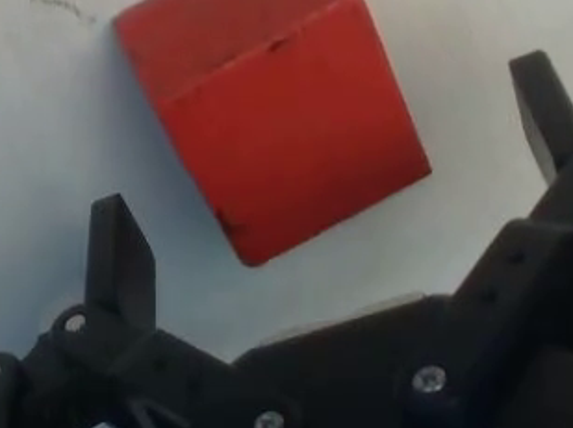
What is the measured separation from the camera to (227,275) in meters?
0.317

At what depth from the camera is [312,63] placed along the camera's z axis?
9.31 inches

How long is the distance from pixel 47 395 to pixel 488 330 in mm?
71

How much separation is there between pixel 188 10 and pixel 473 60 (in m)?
0.087

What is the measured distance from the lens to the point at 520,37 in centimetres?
30.7

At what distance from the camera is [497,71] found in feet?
1.017

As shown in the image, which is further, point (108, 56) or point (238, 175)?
point (108, 56)

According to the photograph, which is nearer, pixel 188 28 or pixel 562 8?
pixel 188 28

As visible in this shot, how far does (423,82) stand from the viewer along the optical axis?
0.305 m

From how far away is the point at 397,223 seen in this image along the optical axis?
0.326 metres

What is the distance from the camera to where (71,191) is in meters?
0.289

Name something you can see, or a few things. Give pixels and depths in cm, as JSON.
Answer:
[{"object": "cube", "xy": [267, 91], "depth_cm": 23.7}]

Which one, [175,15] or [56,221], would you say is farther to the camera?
[56,221]

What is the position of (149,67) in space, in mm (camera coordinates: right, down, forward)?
(-29, -31, 244)

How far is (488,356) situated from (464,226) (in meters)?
0.198

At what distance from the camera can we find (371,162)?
0.254 m

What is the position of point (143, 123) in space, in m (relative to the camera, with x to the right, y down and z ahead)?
(-0.036, -0.023, 0.286)

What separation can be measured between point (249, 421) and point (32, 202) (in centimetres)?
16.3
